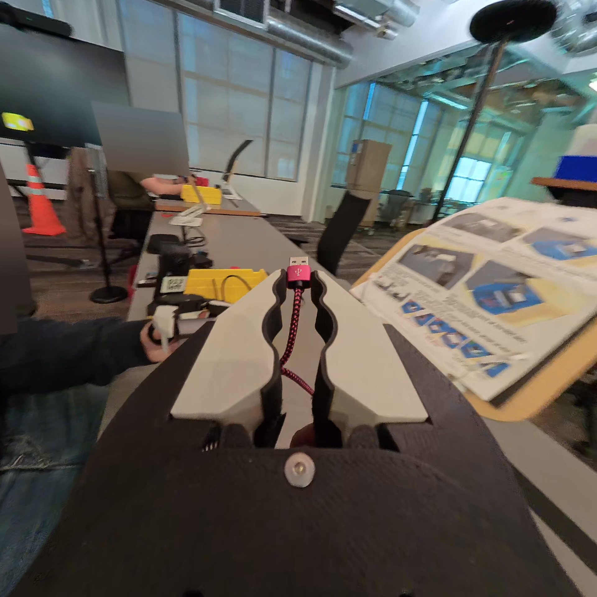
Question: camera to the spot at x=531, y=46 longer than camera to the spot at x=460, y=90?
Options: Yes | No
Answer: No

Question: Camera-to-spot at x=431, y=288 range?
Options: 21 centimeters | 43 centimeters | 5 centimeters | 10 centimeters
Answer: 43 centimeters

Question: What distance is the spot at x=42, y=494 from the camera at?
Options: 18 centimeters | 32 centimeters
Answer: 32 centimeters

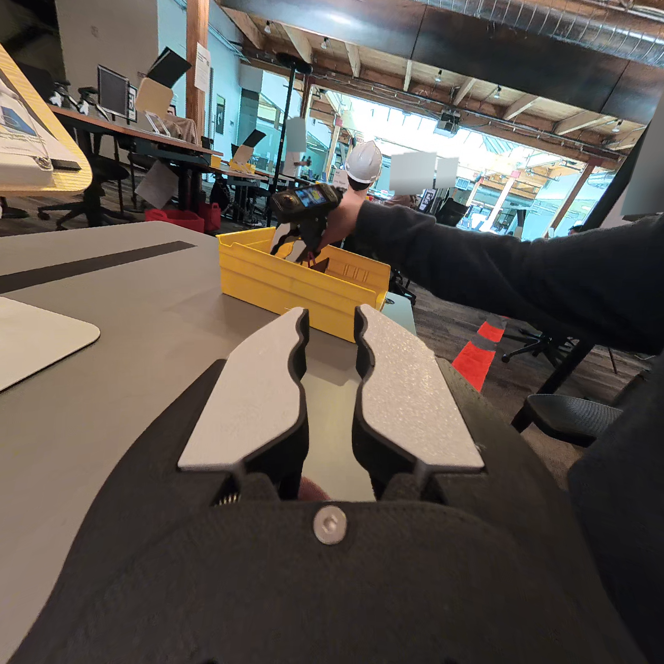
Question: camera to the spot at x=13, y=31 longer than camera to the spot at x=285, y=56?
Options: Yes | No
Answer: Yes

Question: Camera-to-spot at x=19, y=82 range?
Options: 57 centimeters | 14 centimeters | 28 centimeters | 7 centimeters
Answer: 28 centimeters

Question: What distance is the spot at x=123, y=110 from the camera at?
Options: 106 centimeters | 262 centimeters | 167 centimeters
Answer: 262 centimeters

